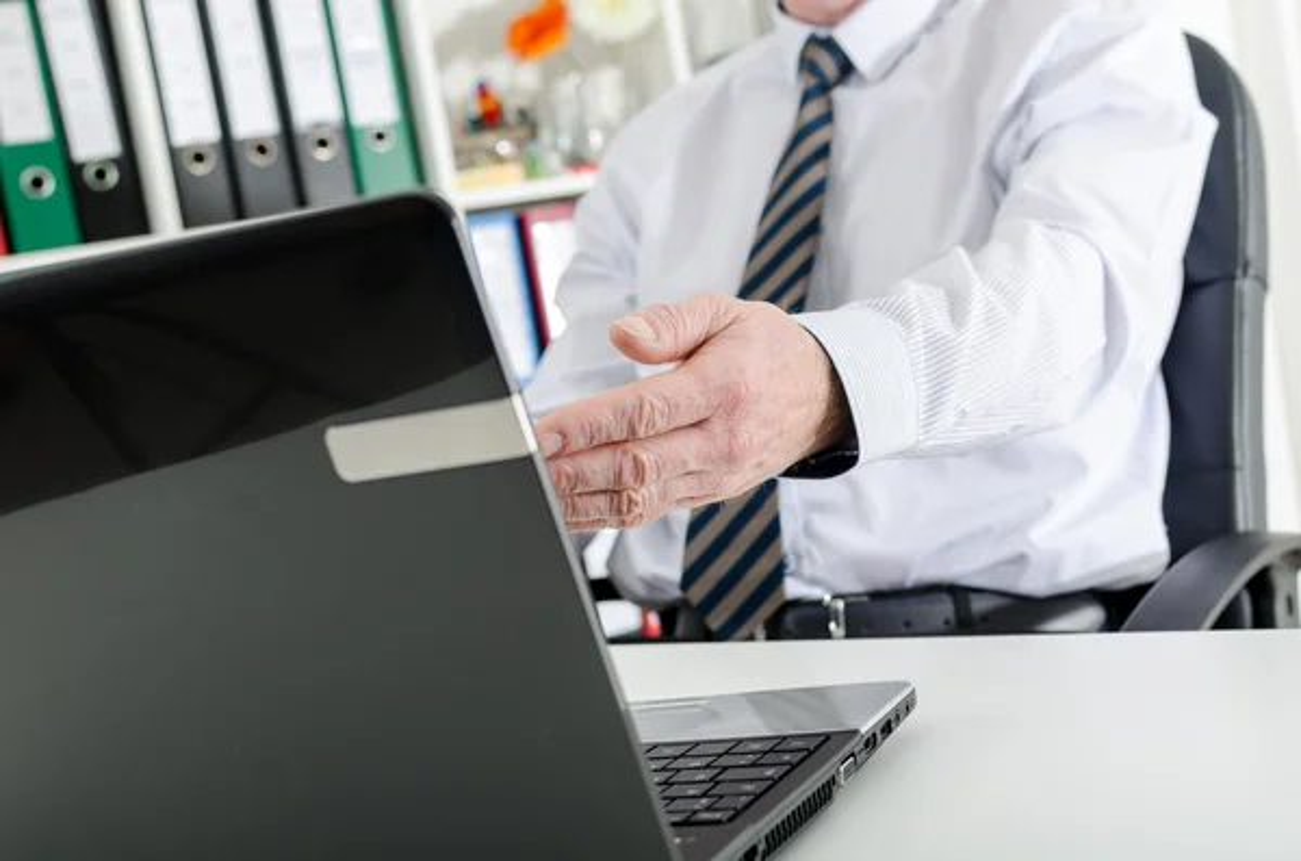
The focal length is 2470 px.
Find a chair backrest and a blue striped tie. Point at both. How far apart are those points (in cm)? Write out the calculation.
Chair backrest: at (1221, 328), depth ≈ 198.4 cm
Blue striped tie: at (781, 280), depth ≈ 209.6 cm
Difference in the image plane ≈ 35.0 cm
Depth difference = 209.6 − 198.4 = 11.2 cm
Total distance = √(difference in the image plane² + depth difference²) = √(35.0² + 11.2²) = 36.7 cm
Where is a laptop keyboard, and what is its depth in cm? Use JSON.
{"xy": [723, 775], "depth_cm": 135.2}
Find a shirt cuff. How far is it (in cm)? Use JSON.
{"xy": [870, 378], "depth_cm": 157.2}
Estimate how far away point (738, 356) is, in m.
1.44
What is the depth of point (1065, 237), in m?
1.84
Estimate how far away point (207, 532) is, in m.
1.15
